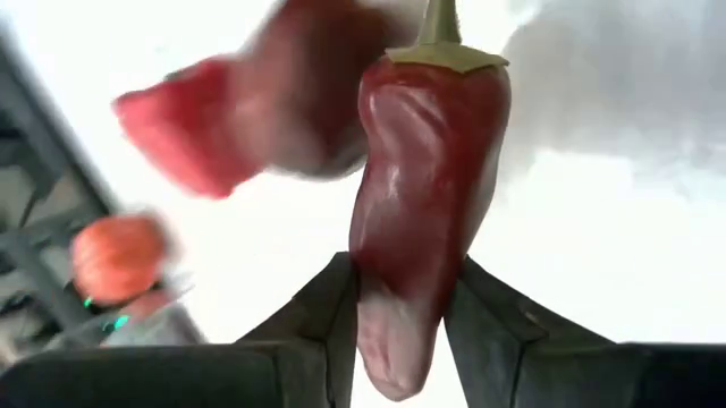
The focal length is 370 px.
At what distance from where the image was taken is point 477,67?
0.237 ft

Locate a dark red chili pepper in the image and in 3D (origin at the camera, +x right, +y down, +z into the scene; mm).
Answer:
[420, 170], at (11, -8, 76)

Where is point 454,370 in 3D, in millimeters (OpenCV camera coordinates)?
(59, 110, 247)

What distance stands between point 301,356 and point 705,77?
160 mm

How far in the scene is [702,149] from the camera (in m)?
0.132

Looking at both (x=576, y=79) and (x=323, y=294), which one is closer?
(x=323, y=294)

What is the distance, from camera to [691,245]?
14.6 cm

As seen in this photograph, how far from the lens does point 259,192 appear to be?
273 millimetres

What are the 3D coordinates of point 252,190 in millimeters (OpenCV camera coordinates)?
(-86, -12, 277)

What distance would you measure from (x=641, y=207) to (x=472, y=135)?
12.2cm

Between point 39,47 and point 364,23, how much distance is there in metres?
0.410

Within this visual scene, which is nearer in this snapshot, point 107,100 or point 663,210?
point 663,210

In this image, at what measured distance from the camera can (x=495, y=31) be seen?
0.493ft

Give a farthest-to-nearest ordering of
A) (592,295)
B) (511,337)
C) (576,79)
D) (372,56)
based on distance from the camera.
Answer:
(592,295) > (576,79) > (372,56) > (511,337)

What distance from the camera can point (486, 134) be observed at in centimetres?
7.3

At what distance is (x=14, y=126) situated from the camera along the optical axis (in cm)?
37.0

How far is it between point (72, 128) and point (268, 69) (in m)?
0.393

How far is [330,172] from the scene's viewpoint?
14.0 cm
